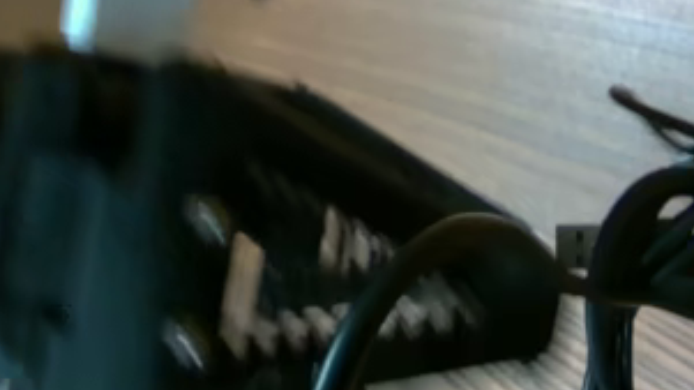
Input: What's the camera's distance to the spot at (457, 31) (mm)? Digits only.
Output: 455
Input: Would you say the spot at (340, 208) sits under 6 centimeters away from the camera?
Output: No
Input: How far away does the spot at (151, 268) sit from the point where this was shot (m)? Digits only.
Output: 0.119
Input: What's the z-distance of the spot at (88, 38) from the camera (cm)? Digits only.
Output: 15.0
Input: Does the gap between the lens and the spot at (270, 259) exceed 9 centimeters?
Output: Yes
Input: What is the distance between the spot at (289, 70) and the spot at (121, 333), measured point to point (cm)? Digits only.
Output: 48.6
